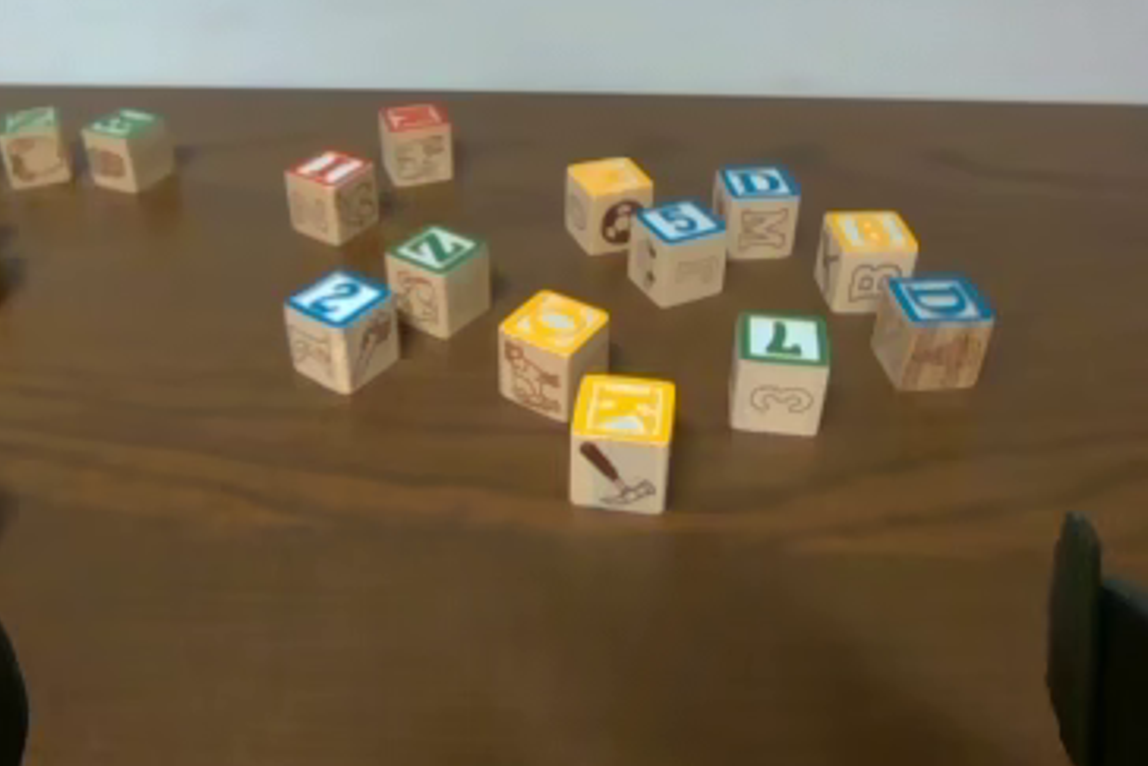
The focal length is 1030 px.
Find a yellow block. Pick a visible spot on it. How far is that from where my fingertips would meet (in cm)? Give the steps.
Where the fingertips would meet: at (511, 692), depth: about 9.5 cm
Yellow block: at (626, 411), depth: about 31.7 cm
Forward = object depth - fingertip depth = 31.7 - 9.5 = 22.2 cm
Right of the fingertips: about 3.5 cm
Down from the fingertips: about -0.6 cm
Straight-line distance = sqrt(forward^2 + right^2 + down^2) = sqrt(22.2^2 + 3.5^2 + (-0.6)^2) = 22.5 cm
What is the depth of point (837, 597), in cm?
29.5
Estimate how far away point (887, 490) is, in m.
0.33
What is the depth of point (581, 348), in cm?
34.9
